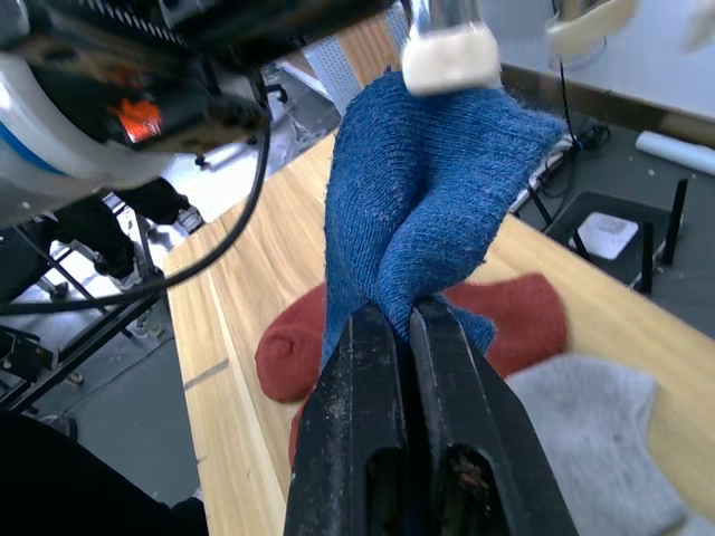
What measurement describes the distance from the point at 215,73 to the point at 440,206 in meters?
0.064

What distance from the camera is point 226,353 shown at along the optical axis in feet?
1.229

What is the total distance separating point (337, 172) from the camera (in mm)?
108

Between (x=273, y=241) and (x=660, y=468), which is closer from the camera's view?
(x=660, y=468)

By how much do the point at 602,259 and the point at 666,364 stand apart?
0.878 meters

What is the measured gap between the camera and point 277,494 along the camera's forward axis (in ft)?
0.910

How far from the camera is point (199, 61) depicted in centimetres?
10.2

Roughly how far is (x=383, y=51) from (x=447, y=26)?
36.2cm

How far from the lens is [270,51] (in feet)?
0.361

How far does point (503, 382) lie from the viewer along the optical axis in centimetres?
6.8

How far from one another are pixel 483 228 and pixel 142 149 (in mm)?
86

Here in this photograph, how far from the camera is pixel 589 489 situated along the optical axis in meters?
0.201

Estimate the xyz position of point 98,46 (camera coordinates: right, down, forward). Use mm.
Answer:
(-50, -42, 82)

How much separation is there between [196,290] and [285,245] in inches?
4.21

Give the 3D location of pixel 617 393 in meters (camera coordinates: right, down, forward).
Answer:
(0.132, 0.065, 0.221)

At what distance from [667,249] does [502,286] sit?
2.718ft

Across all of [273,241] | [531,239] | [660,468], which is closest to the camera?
[660,468]

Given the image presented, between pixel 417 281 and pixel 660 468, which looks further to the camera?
pixel 660 468

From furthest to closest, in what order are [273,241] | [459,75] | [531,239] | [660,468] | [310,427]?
[273,241] > [531,239] > [660,468] > [459,75] > [310,427]

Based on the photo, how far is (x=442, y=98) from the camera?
0.096 metres

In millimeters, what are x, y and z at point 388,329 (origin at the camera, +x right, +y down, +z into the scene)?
(5, 12, 80)

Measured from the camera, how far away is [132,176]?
144mm

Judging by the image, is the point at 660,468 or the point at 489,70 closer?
the point at 489,70
